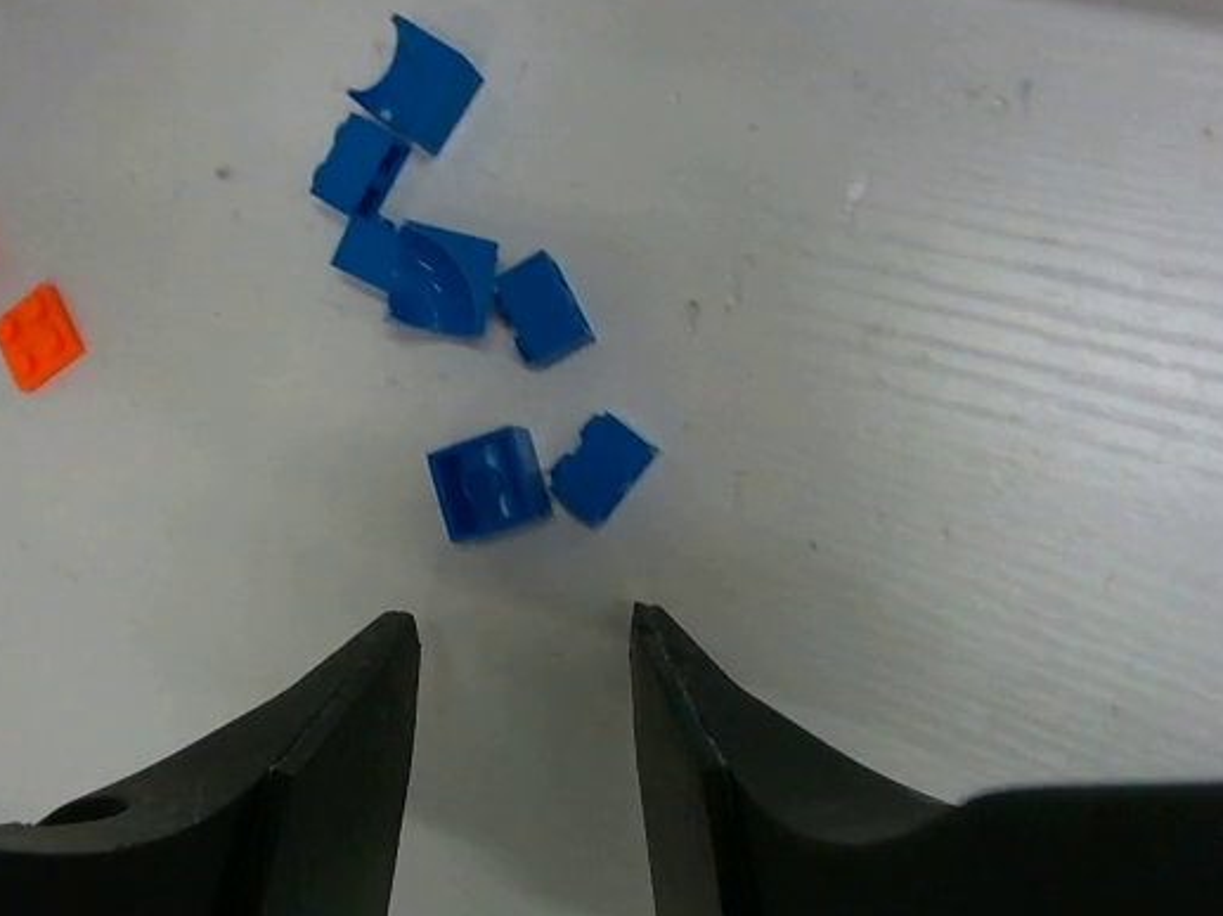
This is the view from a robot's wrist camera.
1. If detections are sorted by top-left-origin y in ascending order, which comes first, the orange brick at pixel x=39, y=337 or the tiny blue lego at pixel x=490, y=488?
The orange brick.
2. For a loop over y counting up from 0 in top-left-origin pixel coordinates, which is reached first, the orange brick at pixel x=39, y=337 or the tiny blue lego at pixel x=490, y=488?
The orange brick.
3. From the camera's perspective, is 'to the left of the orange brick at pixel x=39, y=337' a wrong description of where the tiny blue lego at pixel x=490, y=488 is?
Yes.
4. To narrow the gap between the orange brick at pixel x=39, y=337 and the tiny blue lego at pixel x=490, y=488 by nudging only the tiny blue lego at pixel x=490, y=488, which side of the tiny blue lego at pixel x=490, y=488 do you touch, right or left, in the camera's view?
Right.
